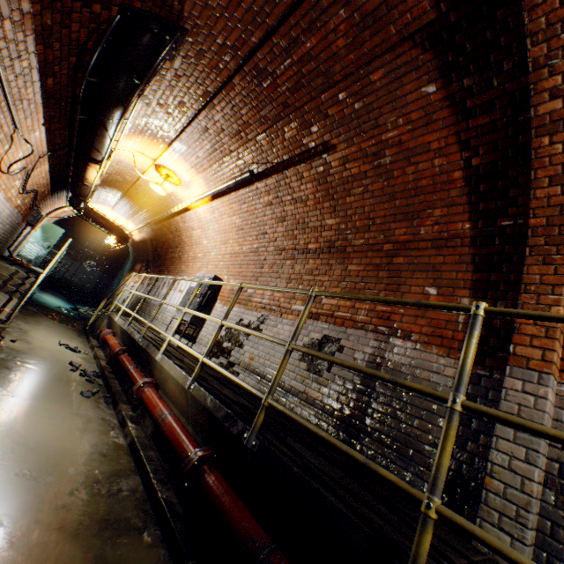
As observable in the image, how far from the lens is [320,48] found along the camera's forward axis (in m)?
3.10

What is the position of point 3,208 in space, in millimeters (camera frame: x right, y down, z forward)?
(-6479, -1709, 6551)

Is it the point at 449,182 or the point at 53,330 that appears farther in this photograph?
the point at 53,330

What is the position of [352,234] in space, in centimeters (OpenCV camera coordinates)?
(105, -71, 424)

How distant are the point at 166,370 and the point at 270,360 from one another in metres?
1.57

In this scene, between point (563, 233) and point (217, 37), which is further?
point (217, 37)

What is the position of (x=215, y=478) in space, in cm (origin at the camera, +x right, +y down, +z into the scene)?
(-53, 158, 226)

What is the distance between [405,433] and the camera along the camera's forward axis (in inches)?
107

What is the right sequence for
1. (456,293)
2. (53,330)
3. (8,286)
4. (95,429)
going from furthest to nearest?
(53,330)
(8,286)
(95,429)
(456,293)

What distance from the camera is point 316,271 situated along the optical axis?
4.69m

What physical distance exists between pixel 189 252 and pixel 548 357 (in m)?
9.12

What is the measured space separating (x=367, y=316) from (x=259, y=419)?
2048 mm

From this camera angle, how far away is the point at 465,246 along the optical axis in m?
3.04

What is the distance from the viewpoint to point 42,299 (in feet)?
38.8

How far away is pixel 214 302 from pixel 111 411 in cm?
333

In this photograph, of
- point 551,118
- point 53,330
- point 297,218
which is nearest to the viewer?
point 551,118

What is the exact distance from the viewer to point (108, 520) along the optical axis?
209cm

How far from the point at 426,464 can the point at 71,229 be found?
23.4 m

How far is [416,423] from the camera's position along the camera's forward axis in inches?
106

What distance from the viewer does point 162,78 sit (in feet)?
14.1

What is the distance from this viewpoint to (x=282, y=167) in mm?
5008

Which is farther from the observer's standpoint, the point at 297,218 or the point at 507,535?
the point at 297,218

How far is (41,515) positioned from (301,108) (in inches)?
193
